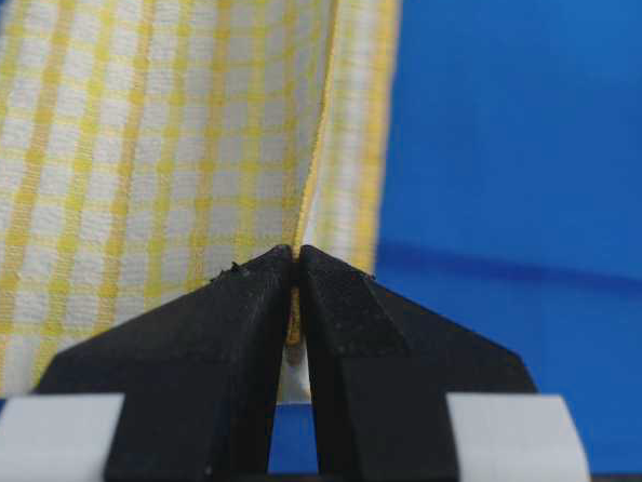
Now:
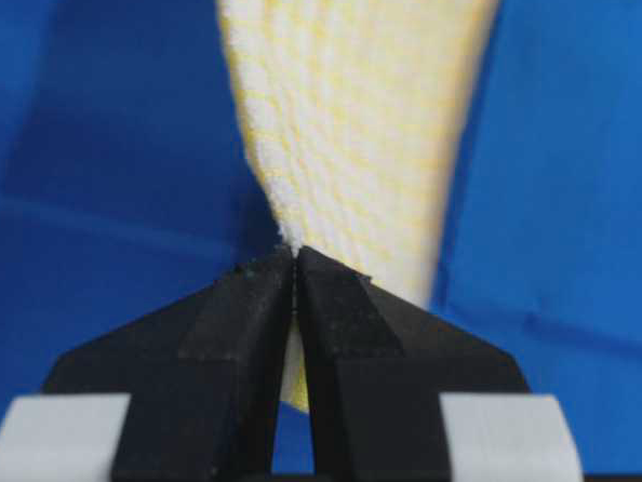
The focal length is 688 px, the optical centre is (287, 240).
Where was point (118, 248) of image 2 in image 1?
out of view
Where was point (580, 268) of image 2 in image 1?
[401, 179]
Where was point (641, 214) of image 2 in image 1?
[459, 116]
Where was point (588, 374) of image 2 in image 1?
[428, 300]
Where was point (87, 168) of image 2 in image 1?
out of view
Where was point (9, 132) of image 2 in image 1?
out of view
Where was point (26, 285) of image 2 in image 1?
out of view
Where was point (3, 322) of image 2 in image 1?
out of view
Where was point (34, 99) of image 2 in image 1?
out of view
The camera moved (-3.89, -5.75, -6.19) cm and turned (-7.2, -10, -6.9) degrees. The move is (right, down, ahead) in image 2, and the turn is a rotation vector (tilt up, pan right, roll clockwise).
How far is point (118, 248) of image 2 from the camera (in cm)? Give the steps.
Same point in image 1: out of view, so can't triangulate
Estimated depth ≈ 27.2 cm
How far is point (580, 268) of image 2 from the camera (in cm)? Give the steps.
Same point in image 1: (401, 179)
Lens distortion: small
Corrected for the turn = (401, 179) rotated by (7.2, 10, 6.9) degrees = (545, 108)
Shift in y = 108 − 268 = -160 px
Pixels from centre = 108 − 240 = -132 px
Depth = (focal length × move down − pixels from centre × move ahead) ÷ shift = (688 × (-5.75) − (-132) × (-6.19)) ÷ (-160) = (-3956 − 817.08) ÷ (-160) = -4773.08 ÷ (-160) = 29.8 cm
